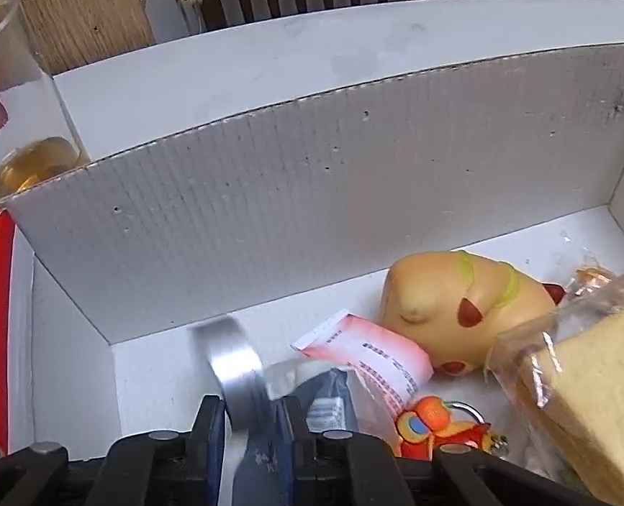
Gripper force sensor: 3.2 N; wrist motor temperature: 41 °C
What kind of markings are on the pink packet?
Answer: Lines of small dark printed text
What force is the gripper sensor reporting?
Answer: The gripper force sensor reports 3.2 N.
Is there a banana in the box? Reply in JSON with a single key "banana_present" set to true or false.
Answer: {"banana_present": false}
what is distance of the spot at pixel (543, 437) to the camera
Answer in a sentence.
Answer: The camera is separated from the spot at pixel (543, 437) by 16.2 centimeters.
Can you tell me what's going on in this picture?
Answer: A black gripper reaches into a white cardboard box holding a squishy-looking tan animal toy, a pink packet, a colourful keyring and some plastic-wrapped items.
